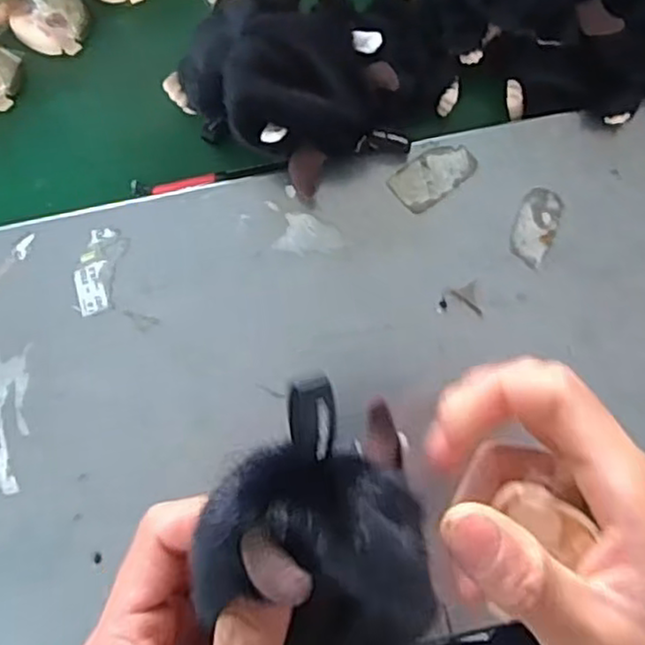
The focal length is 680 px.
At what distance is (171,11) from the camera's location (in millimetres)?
412

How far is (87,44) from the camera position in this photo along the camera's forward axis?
0.42 meters

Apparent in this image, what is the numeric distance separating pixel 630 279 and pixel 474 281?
82 mm

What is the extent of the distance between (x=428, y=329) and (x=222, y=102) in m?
0.16

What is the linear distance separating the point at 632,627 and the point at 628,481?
4.1 cm

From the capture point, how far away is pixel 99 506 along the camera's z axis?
0.36 m

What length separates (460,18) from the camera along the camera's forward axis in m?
0.36

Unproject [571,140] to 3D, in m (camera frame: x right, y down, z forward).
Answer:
(0.143, -0.107, 0.378)

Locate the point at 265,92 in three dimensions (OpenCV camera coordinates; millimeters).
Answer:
(-30, -122, 338)

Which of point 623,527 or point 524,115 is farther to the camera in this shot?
point 524,115

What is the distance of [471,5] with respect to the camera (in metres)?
0.36

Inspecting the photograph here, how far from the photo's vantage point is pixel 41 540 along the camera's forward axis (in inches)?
14.12

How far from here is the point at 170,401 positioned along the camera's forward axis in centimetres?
36.8

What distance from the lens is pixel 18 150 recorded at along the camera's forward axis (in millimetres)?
414

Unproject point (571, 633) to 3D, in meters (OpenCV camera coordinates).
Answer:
(0.074, 0.087, 0.233)

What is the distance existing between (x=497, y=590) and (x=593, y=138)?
0.847ft

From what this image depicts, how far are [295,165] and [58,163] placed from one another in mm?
159

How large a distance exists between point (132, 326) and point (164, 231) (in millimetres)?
54

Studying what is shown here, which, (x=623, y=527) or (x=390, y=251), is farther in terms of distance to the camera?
(x=390, y=251)

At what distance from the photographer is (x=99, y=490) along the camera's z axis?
363 millimetres

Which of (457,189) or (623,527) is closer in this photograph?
(623,527)
